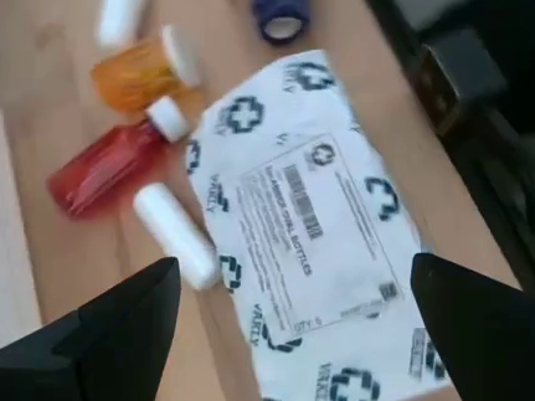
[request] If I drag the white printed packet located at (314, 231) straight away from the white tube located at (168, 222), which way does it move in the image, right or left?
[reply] right
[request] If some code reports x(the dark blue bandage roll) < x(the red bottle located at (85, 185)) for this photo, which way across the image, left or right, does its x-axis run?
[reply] left
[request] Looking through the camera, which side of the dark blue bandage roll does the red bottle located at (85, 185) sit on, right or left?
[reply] left
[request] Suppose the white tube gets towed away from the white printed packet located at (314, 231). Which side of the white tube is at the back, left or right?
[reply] right
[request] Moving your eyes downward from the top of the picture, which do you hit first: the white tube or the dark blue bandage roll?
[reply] the dark blue bandage roll
